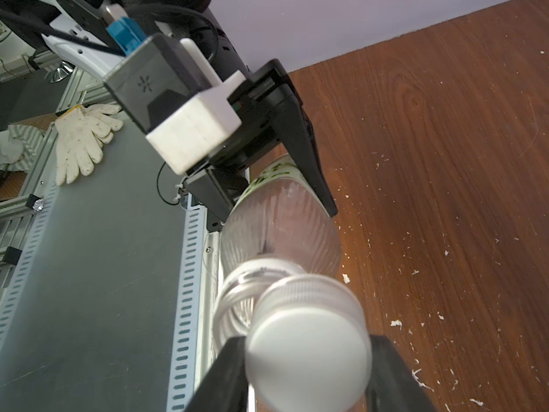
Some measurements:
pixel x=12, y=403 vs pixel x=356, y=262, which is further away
Pixel x=12, y=403
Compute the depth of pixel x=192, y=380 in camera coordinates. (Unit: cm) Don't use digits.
Forty-three centimetres
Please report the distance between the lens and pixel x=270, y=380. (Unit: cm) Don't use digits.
Nine centimetres
